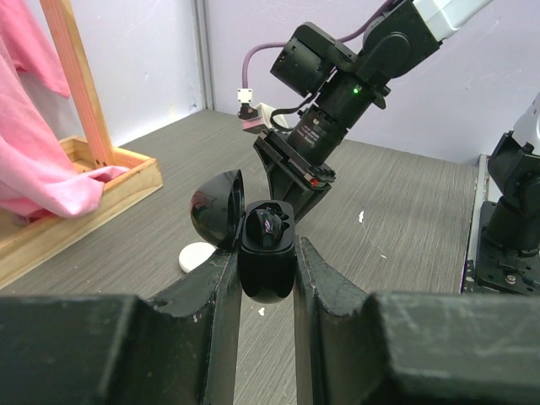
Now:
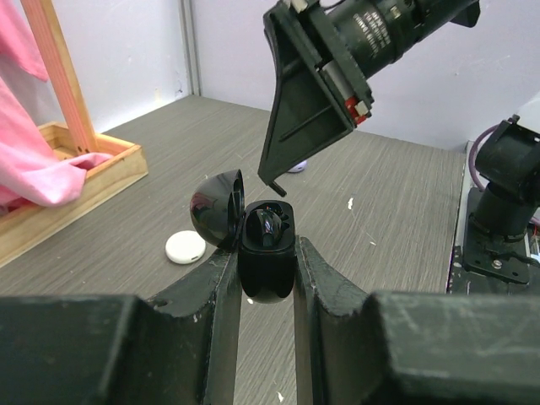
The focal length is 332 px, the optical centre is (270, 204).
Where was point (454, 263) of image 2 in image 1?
[466, 277]
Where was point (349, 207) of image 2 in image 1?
[360, 221]
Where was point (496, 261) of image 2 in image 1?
[510, 276]
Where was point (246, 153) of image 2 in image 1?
[258, 167]
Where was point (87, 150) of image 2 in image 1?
[105, 163]
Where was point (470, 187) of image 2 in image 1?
[483, 201]
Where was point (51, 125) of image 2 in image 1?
[71, 139]
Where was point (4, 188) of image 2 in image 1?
[27, 200]
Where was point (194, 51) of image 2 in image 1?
[208, 67]
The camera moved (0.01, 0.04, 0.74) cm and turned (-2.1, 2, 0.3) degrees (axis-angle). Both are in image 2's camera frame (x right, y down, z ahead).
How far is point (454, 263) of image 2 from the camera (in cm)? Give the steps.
In image 1: (466, 277)
Lens distortion: small
With the camera's turn undone = (466, 277) rotated by (2.1, -2, -0.3) degrees = (450, 262)
Disparity in x = 450 - 454 = -4 px, too small to triangulate
Depth by eye ≈ 41.4 cm
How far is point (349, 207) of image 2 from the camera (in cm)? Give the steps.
In image 1: (360, 221)
Lens distortion: small
With the camera's turn undone = (360, 221) rotated by (2.1, -2, -0.3) degrees = (348, 208)
Disparity in x = 348 - 349 = -1 px, too small to triangulate
Depth by eye ≈ 50.7 cm
